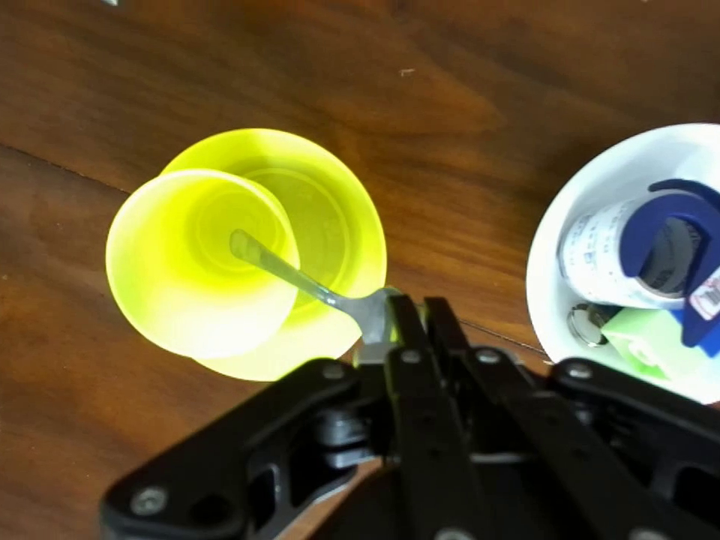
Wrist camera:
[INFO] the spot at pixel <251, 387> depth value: 32 cm
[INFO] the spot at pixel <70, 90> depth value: 28 cm
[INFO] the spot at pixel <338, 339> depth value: 26 cm
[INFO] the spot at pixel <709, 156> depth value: 26 cm
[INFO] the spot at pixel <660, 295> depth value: 24 cm
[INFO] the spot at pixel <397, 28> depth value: 28 cm
